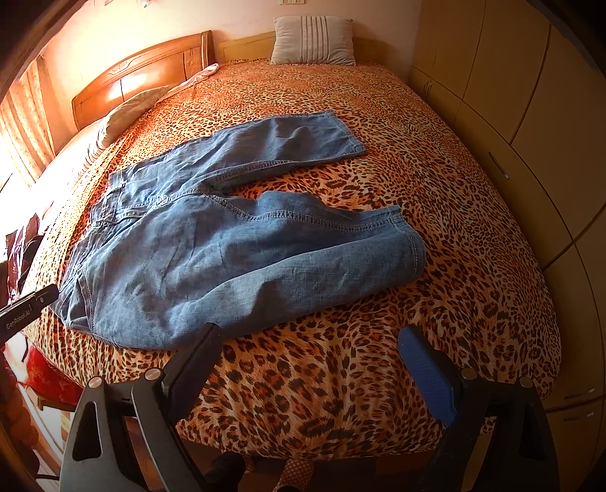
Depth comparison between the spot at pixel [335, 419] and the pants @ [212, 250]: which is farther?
The pants @ [212, 250]

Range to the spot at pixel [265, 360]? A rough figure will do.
Around 22 centimetres

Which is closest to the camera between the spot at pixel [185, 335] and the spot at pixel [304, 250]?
The spot at pixel [185, 335]

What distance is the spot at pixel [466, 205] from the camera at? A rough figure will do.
Around 36 centimetres

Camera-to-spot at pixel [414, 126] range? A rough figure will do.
Around 52 centimetres

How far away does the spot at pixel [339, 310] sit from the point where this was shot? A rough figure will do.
Around 25 centimetres

